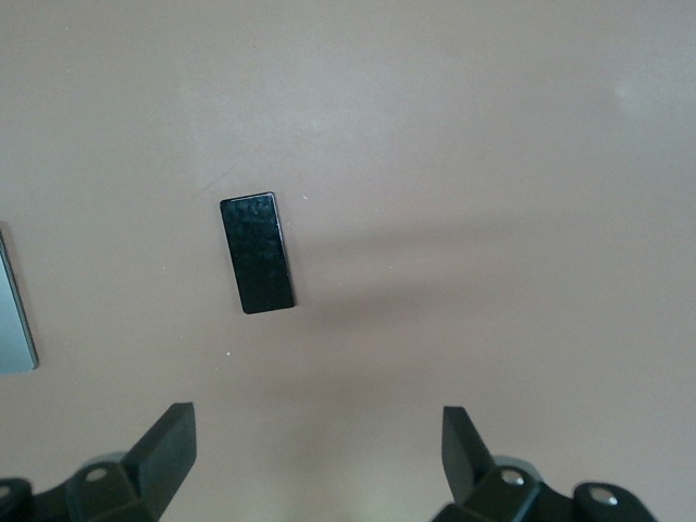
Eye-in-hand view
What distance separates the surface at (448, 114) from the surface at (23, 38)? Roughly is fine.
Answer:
0.53 m
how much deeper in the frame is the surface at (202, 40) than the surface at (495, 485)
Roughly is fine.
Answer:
0.41 m
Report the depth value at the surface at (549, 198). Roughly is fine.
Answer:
0.56 m
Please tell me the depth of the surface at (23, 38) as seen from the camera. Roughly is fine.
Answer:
0.51 m
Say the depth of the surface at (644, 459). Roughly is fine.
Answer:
0.65 m
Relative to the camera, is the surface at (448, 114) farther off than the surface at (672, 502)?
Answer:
no
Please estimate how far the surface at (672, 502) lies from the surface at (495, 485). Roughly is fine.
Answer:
0.81 m
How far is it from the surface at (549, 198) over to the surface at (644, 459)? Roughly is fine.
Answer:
0.45 m
